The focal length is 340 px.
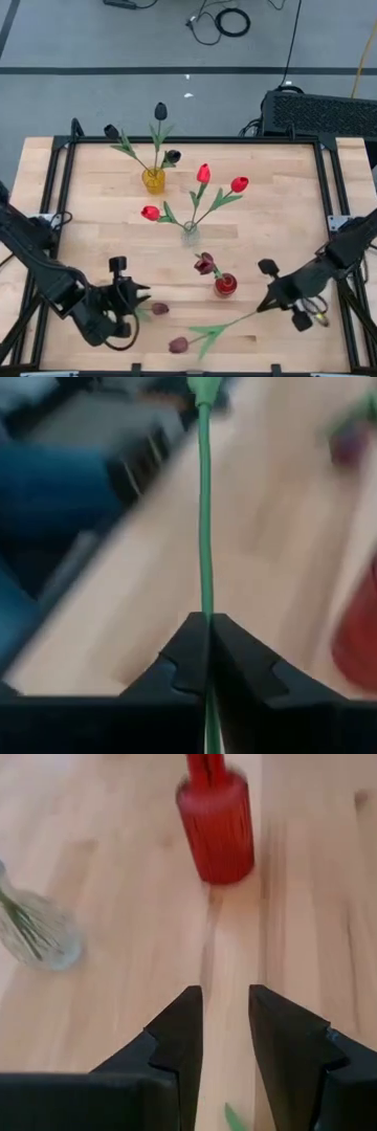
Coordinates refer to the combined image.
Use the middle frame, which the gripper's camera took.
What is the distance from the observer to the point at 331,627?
0.742ft

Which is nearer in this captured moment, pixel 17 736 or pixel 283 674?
pixel 17 736

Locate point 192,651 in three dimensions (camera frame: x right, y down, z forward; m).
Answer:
(0.001, 0.019, 0.075)

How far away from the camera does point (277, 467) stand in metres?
0.326

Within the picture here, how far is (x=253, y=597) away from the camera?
0.812ft

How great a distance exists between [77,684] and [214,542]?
0.490 feet

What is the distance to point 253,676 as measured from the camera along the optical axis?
0.066 m

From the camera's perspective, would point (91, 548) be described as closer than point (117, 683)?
No

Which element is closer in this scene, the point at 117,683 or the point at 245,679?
the point at 245,679

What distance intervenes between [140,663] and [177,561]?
8.7cm

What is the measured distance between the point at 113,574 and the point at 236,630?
0.664 feet

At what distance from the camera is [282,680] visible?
2.50 inches

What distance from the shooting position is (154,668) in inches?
2.64

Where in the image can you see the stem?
[206,503]

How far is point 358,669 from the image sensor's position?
0.628ft

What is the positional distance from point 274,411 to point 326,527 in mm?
181

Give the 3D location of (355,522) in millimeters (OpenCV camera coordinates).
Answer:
(135, -35, 275)

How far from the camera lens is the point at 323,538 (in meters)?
0.269
